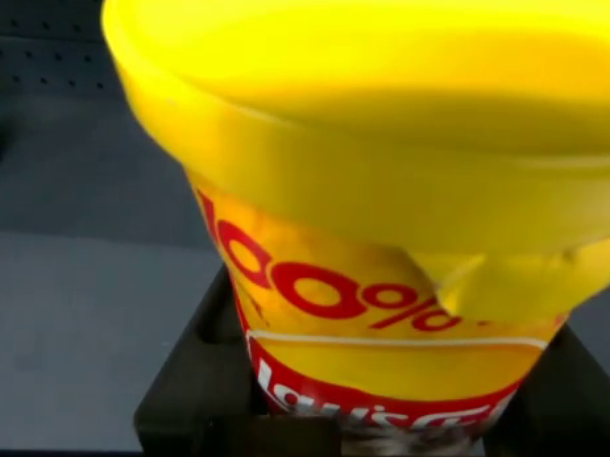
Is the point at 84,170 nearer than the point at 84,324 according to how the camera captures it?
No

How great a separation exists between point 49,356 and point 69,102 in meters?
0.256

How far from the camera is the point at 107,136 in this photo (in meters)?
0.380

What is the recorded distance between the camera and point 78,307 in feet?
0.889

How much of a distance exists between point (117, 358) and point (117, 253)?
78 mm

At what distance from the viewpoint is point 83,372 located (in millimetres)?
245

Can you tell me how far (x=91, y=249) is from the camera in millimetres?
300

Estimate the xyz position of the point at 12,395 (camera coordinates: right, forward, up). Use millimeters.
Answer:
(-154, 236, -89)

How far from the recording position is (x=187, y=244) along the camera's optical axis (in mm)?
305

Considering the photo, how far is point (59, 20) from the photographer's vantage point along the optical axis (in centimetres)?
38.4

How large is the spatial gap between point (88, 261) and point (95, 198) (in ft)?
0.195

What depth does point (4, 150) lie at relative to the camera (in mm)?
362

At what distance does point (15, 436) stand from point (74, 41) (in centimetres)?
32.1

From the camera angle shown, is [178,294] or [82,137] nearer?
[178,294]

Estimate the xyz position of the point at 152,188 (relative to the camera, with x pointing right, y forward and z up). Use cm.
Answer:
(-11.7, 34.0, 3.0)

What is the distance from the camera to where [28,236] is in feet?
1.004

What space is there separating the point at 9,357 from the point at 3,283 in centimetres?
5.5

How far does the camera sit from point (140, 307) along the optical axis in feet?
0.891

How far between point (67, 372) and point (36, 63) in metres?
0.296

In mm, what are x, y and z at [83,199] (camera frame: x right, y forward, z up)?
(-164, 330, 21)

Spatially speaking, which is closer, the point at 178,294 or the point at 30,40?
the point at 178,294
